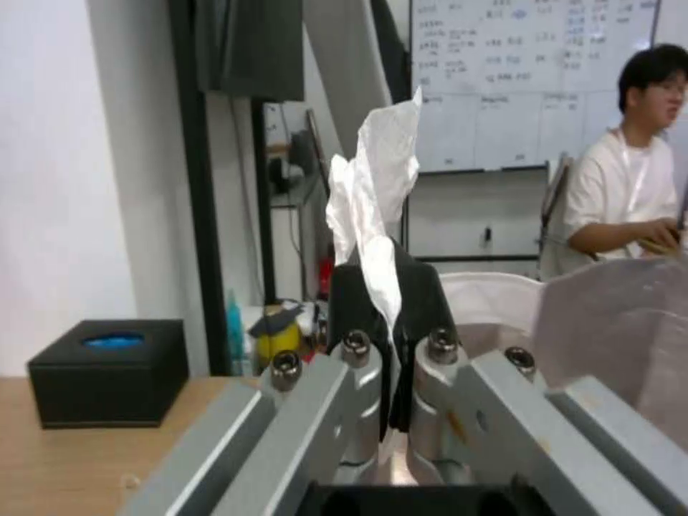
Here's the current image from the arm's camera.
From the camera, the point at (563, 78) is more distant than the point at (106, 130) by 1.82 meters.
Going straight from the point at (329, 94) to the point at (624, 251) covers 1.42 meters.
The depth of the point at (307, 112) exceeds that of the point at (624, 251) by 1.26 meters.
